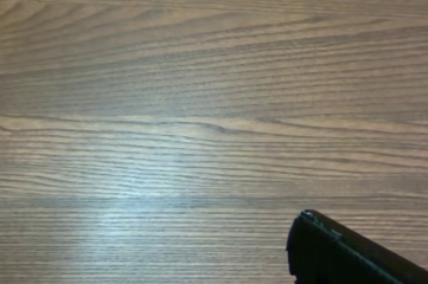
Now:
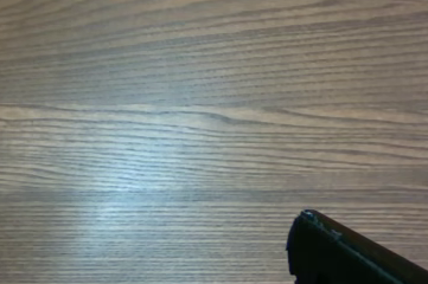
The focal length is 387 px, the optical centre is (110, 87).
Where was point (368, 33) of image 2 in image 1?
[356, 47]
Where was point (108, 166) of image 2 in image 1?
[109, 174]
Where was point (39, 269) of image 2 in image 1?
[43, 272]
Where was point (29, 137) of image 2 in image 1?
[33, 146]
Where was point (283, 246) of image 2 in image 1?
[281, 248]
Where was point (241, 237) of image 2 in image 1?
[237, 242]
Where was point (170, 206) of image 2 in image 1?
[168, 212]
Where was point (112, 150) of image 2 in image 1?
[112, 159]
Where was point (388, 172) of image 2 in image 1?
[378, 179]
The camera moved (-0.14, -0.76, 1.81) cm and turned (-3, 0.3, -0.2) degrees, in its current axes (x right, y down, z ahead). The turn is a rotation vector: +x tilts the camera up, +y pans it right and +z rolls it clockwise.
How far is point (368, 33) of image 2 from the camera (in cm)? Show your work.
Same point in image 1: (356, 47)
Lens distortion: small
With the camera's turn undone = (356, 47) rotated by (3, -0.3, 0.2) degrees = (355, 27)
Parallax in x = 355 − 368 = -13 px
Pixels from centre = 355 − 110 = 245 px
Depth = (focal length × move right − pixels from centre × move ahead) ÷ parallax = (387 × (-0.14) − 245 × 1.81) ÷ (-13) = (-54.18 − 443.45) ÷ (-13) = -497.63 ÷ (-13) = 38.3 cm
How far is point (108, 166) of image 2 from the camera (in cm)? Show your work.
Same point in image 1: (109, 174)
Lens distortion: small
With the camera's turn undone = (109, 174) rotated by (3, -0.3, 0.2) degrees = (107, 153)
Parallax in y = 153 − 166 = -13 px
Pixels from centre = 153 − 87 = 66 px
Depth = (focal length × move down − pixels from centre × move ahead) ÷ parallax = (387 × (-0.76) − 66 × 1.81) ÷ (-13) = (-294.12 − 119.46) ÷ (-13) = -413.58 ÷ (-13) = 31.8 cm
